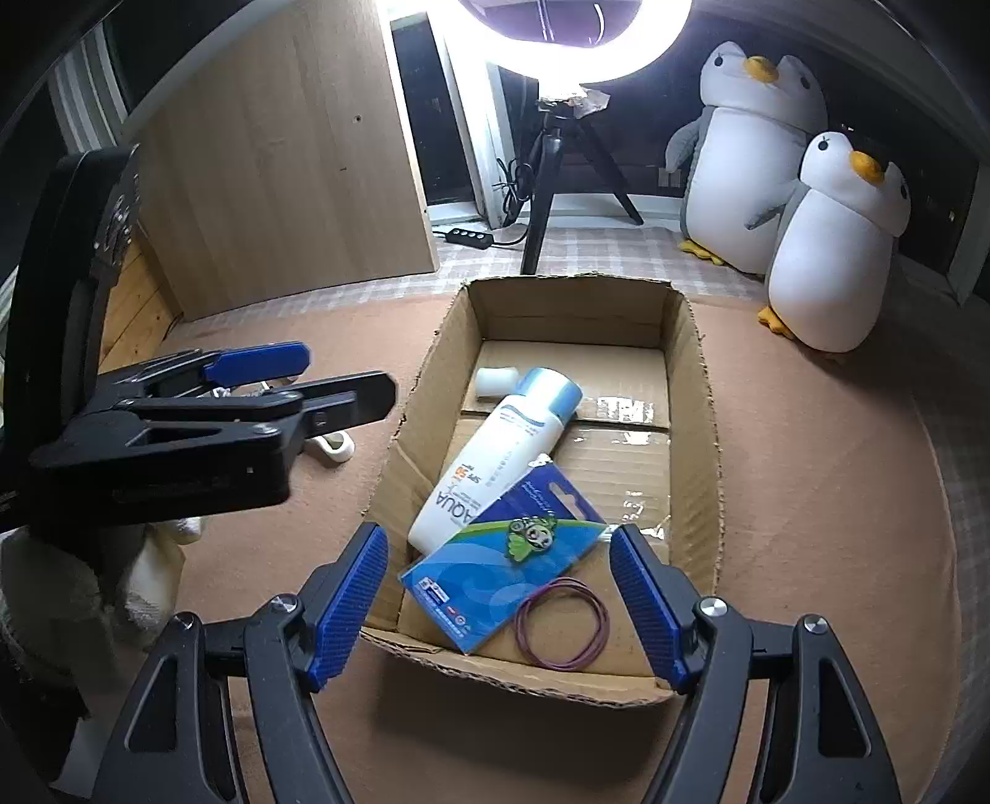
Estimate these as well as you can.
From where this photo was taken, how far away is the bottle?
The camera is 23.6 centimetres from the bottle.
How long is the bottle in reality?
Looks like 14.5 centimetres.
What's the depth of the penguin at (734, 171) in this frame?
Somewhere near 26.2 centimetres.
